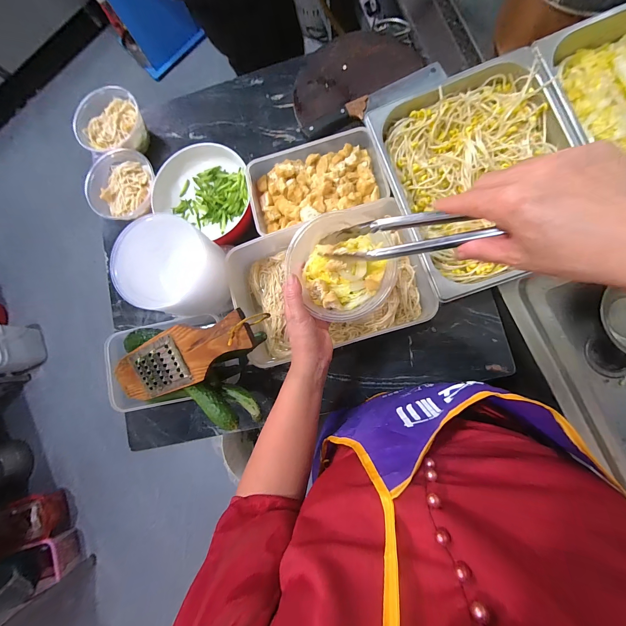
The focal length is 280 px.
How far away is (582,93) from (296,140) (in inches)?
18.99

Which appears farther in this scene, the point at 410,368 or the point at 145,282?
the point at 410,368

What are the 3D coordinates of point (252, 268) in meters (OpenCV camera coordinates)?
(-0.116, -0.086, 0.540)

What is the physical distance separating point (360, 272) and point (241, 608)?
13.76 inches

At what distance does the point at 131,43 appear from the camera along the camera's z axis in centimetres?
150.2

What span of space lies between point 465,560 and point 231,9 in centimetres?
104.2

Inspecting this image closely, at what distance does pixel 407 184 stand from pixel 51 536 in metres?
2.05

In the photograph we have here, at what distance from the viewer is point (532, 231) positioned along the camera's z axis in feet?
0.60

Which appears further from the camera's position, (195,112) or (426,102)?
(195,112)

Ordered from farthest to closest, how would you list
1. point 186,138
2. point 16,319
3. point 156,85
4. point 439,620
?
1. point 156,85
2. point 16,319
3. point 186,138
4. point 439,620

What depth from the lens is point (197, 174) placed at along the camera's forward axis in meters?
0.60

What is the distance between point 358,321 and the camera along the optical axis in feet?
1.64

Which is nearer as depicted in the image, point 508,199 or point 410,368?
point 508,199

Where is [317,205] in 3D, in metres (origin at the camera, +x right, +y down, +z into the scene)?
(0.007, -0.196, 0.513)

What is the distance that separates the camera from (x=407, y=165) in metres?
0.47

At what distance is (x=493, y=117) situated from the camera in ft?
1.46

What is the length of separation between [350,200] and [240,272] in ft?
0.78

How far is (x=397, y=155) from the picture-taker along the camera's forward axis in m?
0.47

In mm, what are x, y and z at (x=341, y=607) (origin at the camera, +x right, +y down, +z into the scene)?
(17, 180, 173)

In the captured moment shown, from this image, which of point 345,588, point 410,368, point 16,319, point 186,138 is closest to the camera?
point 345,588

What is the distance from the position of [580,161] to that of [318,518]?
0.31m

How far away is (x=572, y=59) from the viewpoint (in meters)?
0.47

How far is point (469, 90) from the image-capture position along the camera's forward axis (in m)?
0.46
